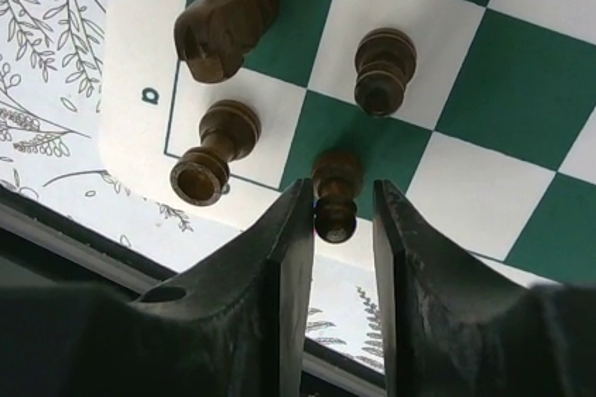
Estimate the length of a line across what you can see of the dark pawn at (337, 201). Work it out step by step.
Real size ~ 2.7 cm
Endpoints: (337, 151), (337, 242)
Size in the image = 242 - 151 = 91 px
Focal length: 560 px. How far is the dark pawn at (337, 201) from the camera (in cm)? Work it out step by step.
Depth = focal length * real size / size in the image = 560 * 2.7 / 91 = 16.6 cm
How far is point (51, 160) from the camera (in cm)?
18.1
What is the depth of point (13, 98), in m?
0.171
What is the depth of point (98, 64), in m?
0.161
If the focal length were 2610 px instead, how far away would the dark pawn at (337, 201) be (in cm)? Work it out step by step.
Depth = focal length * real size / size in the image = 2610 * 2.7 / 91 = 77.4 cm
